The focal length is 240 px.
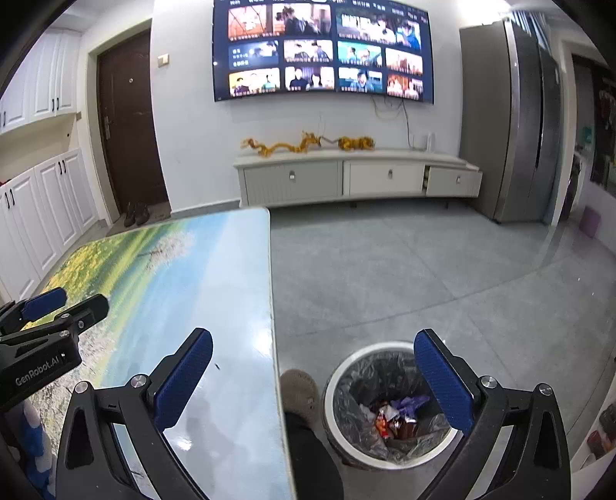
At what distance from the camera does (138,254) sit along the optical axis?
370mm

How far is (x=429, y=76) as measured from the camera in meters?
1.20

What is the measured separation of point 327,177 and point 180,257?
116.9cm

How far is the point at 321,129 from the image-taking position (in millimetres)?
1440

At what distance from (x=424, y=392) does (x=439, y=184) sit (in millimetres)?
1508

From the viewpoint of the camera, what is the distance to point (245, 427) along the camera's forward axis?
0.15m

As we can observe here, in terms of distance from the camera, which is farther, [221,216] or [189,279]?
[221,216]

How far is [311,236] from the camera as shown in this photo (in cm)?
131.8

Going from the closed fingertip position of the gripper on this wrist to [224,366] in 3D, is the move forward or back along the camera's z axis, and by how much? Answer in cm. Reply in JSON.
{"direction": "forward", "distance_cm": 6.9}

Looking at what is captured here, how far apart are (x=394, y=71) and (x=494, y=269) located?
1429mm

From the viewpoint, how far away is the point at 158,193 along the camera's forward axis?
1.98 m

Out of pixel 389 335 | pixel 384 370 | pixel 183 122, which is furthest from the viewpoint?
pixel 183 122

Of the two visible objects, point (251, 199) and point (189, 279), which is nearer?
point (189, 279)

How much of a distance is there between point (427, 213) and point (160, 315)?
173.2 cm

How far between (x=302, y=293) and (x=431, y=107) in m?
1.74

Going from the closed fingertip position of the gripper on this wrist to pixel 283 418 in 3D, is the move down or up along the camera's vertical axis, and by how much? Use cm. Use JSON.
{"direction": "down", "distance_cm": 8.9}

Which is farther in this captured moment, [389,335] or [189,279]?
[389,335]

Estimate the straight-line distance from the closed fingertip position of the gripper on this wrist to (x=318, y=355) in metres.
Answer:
0.63

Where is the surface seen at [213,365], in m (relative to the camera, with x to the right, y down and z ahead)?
(-0.095, 0.100, 0.199)

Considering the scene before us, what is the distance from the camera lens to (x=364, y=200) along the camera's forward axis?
5.647 feet

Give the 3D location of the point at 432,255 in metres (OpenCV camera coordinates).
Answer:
(0.630, -0.035, 1.140)

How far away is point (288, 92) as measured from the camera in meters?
1.20

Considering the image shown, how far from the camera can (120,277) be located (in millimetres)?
312

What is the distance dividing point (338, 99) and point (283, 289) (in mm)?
1298

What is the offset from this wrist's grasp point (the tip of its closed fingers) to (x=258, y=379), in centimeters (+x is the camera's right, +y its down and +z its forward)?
(-5.0, 6.8, 5.9)

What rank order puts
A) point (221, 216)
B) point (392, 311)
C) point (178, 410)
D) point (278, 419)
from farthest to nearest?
point (392, 311)
point (221, 216)
point (278, 419)
point (178, 410)

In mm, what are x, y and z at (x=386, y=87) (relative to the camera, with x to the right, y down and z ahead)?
(502, -1191, 1242)
